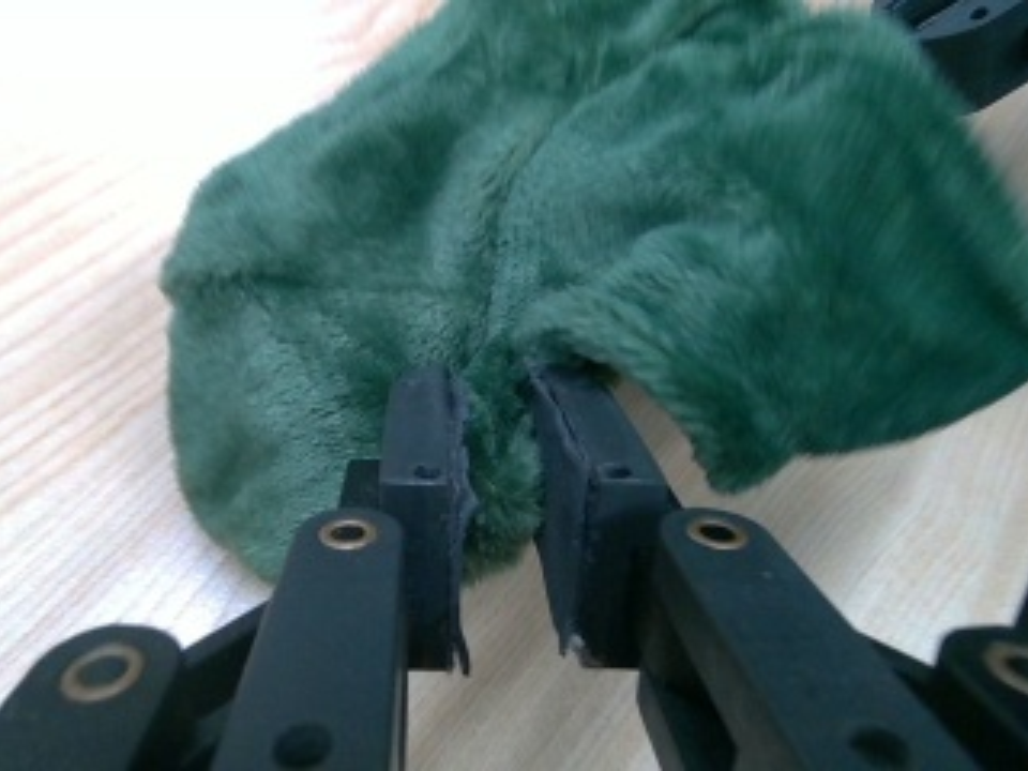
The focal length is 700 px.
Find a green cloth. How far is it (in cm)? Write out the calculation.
Location: (660, 187)
Edge pixels: (172, 380), (965, 128)
Size in pixels = √((965 − 172)² + (380 − 128)²) = 832 px
Real size ≈ 13.2 cm
Depth = focal length × real size / size in pixels = 700 × 13.2 / 832 = 11.1 cm
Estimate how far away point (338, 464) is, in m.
0.111
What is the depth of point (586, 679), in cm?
14.9
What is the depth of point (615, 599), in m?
0.077
